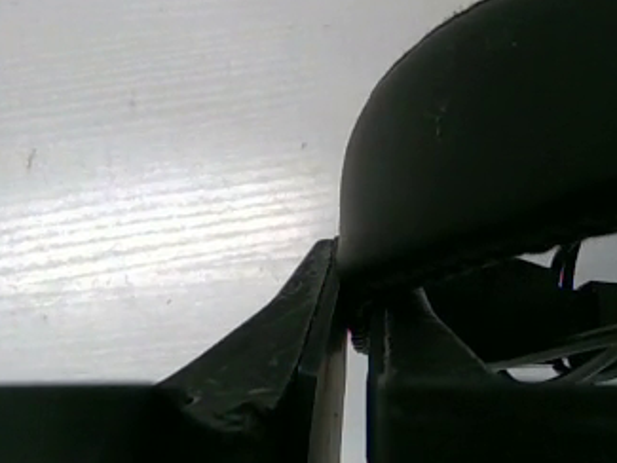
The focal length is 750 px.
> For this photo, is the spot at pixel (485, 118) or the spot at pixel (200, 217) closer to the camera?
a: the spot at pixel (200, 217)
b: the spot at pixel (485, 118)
b
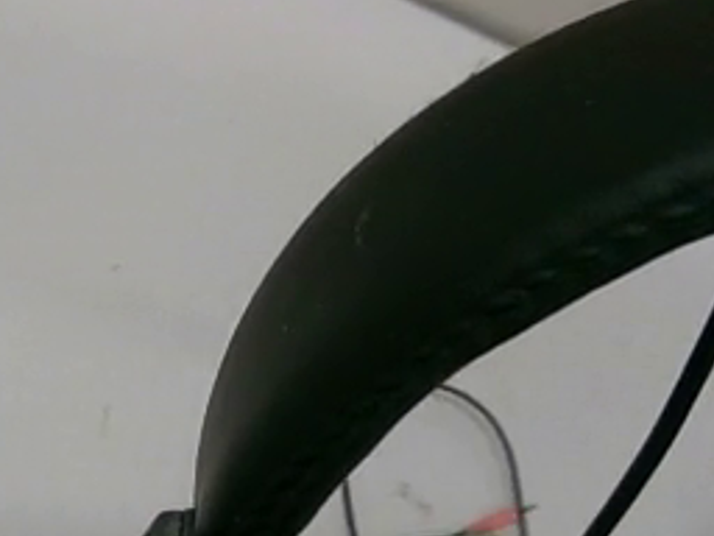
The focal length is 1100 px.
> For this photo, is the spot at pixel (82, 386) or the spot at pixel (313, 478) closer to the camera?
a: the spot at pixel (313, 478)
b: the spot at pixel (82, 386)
a
